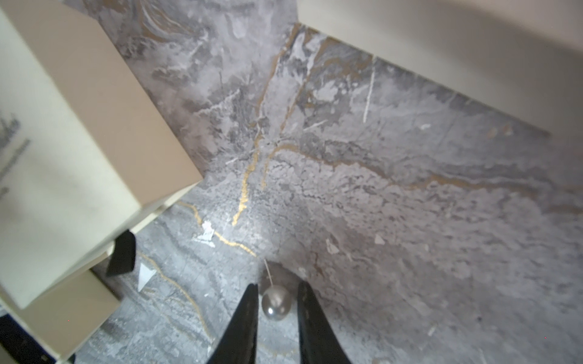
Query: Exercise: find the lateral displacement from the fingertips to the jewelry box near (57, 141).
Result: 7.1 centimetres left or so.
